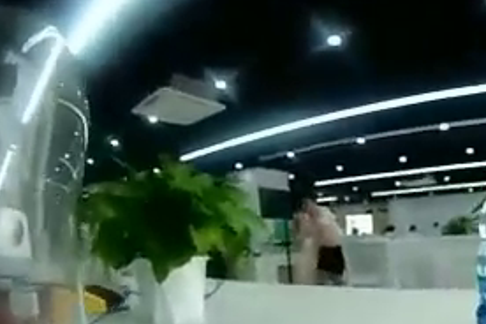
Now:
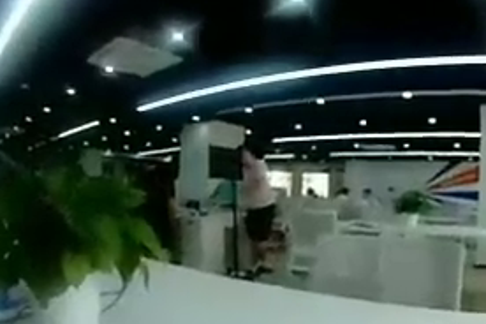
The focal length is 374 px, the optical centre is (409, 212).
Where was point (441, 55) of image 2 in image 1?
[471, 85]
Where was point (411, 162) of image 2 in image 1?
[453, 196]
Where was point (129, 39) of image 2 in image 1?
[172, 88]
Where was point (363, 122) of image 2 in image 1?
[403, 159]
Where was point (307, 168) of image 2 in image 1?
[350, 210]
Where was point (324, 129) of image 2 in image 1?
[365, 169]
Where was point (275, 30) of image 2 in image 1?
[312, 72]
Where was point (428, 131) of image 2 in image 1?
[467, 161]
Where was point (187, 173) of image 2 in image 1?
hidden
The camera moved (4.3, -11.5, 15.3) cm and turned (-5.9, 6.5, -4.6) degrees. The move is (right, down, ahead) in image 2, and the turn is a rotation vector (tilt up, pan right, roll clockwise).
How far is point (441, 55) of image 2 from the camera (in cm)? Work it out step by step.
Same point in image 1: (471, 85)
Lens distortion: too large to triangulate
Depth ≈ 372.0 cm
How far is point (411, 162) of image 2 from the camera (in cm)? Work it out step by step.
Same point in image 1: (453, 196)
Lens distortion: small
With the camera's turn undone = (453, 196) rotated by (5.9, -6.5, 4.6) degrees = (413, 159)
Shift in y = 159 - 162 = -3 px, too small to triangulate
Depth ≈ 493.8 cm
